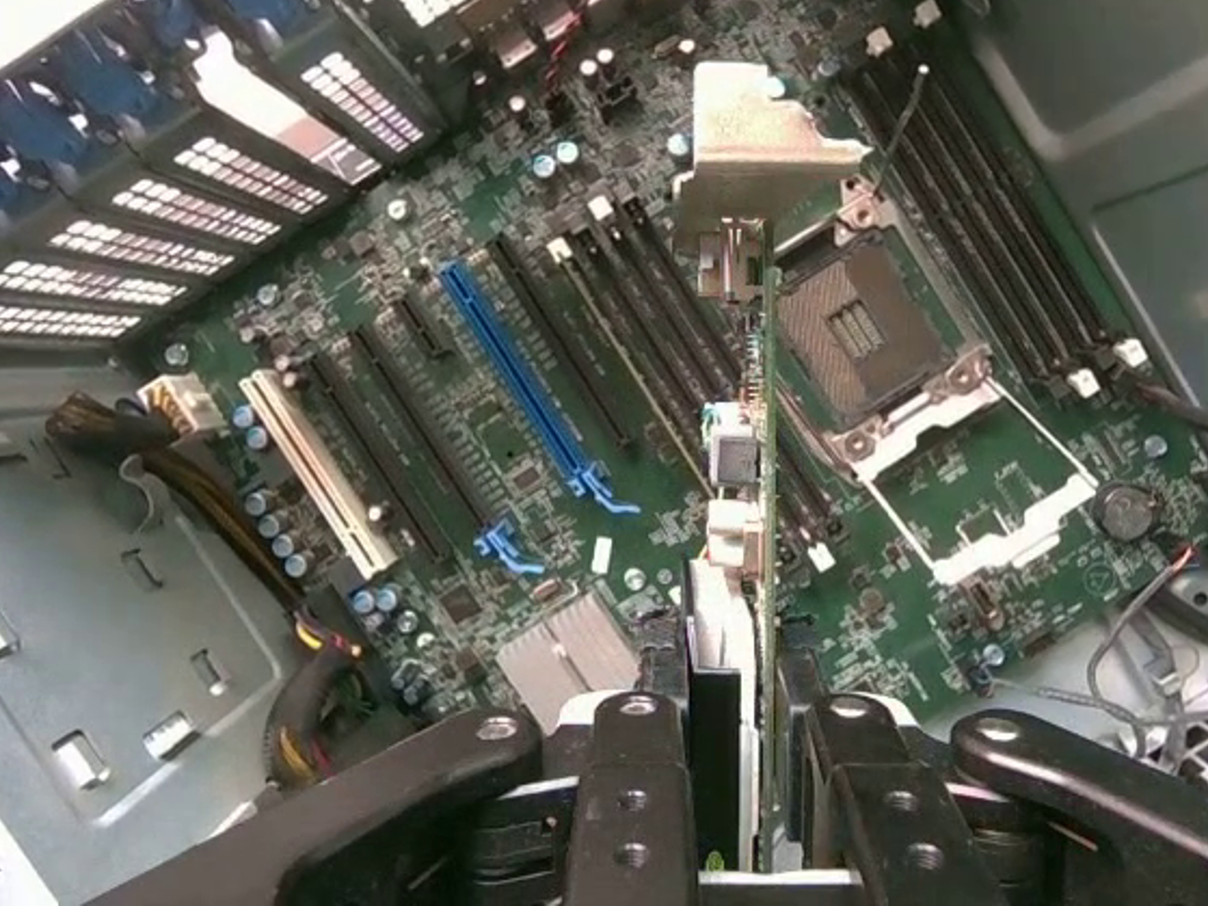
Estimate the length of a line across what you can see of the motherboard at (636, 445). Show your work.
Actual span ≈ 30.5 cm
Edge pixels: (368, 632), (1034, 169)
Span in the image = sqrt((1034 - 368)^2 + (632 - 169)^2) = 811 px
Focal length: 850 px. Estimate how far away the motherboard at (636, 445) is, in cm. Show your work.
Distance = focal length * actual span / span in the image = 850 * 30.5 / 811 = 32.0 cm
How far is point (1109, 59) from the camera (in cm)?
25.5
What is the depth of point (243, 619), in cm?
29.6
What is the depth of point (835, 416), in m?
0.320
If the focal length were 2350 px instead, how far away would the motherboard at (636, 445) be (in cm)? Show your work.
Distance = focal length * actual span / span in the image = 2350 * 30.5 / 811 = 88.4 cm
